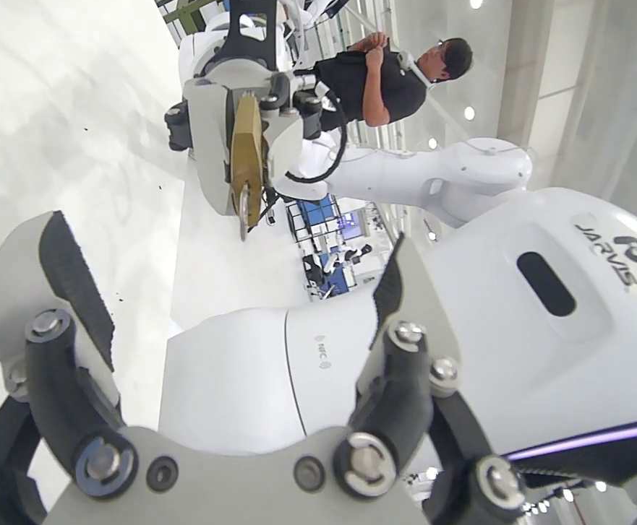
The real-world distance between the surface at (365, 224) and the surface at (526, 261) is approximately 5.22 metres.
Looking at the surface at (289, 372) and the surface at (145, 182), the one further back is the surface at (289, 372).
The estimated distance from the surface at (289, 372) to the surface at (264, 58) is 0.32 metres.
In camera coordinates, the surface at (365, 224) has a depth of 5.54 metres.
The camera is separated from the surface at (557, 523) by 4.44 metres.
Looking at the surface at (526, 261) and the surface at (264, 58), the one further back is the surface at (526, 261).
